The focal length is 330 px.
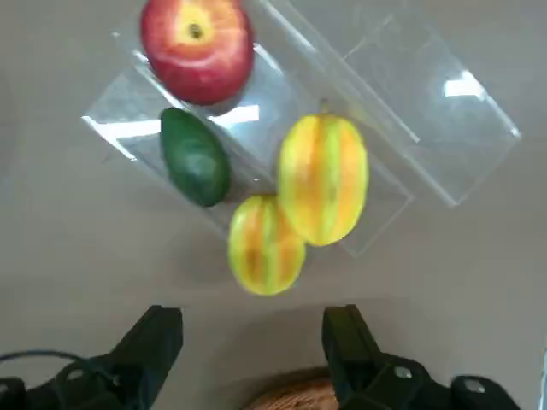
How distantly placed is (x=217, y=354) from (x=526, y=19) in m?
0.556

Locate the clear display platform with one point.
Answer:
[444, 111]

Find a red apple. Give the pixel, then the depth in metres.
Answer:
[197, 49], 0.206 metres

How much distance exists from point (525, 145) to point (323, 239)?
13.33 inches

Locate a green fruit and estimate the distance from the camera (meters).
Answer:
[195, 156], 0.291 meters

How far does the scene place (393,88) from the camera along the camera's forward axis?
38.4 cm

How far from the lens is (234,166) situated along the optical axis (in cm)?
37.9

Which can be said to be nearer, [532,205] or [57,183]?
[57,183]

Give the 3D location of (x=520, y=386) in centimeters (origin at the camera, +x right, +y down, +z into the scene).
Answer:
(36.5, 26.6, 49.0)

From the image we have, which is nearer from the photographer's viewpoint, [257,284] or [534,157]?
[257,284]

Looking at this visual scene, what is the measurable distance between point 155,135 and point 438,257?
38.2 centimetres

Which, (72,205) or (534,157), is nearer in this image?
(72,205)

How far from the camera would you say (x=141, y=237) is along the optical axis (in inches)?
15.04

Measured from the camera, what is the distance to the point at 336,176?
24.0 centimetres

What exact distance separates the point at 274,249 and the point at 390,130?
0.210m

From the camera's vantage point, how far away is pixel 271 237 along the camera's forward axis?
12.05 inches

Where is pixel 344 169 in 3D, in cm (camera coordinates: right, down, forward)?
(5.0, -2.9, 24.2)

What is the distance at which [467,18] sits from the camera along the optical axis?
38.0cm

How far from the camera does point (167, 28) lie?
20.3 centimetres

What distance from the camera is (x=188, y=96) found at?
0.736 ft
